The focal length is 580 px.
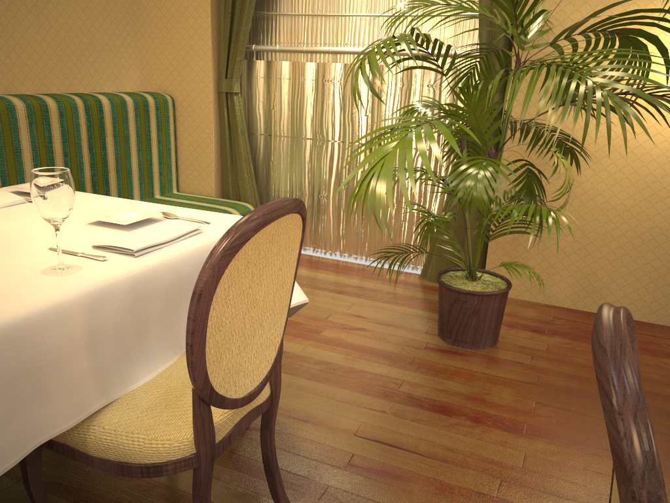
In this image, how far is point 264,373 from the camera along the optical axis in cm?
137

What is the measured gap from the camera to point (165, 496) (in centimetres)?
170

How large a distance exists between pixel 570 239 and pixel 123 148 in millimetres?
2658

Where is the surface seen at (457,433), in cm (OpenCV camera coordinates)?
(44, 64, 206)

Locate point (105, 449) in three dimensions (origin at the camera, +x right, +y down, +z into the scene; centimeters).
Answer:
(-49, 42, 123)

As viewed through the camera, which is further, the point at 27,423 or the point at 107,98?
the point at 107,98

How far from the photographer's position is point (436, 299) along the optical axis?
10.7 ft

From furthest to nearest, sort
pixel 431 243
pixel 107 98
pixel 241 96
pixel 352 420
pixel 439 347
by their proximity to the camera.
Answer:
pixel 241 96
pixel 107 98
pixel 431 243
pixel 439 347
pixel 352 420

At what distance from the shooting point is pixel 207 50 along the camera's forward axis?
3740 mm

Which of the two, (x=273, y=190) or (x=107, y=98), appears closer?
(x=107, y=98)

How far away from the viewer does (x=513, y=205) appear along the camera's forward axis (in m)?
2.18

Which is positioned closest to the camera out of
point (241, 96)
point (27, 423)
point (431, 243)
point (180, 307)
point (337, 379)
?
point (27, 423)

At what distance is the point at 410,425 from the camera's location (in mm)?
2094

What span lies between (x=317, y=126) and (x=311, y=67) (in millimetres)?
367

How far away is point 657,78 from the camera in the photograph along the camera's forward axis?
279cm

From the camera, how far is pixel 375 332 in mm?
2831

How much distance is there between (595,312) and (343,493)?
2045 mm

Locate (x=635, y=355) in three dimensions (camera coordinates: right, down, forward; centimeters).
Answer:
(43, 15, 83)

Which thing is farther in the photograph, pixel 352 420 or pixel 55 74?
pixel 55 74

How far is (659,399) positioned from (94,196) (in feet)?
7.57

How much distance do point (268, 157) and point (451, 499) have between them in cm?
274

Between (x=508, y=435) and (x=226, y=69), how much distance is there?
9.38 feet

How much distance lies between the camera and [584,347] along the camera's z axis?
2.76 metres
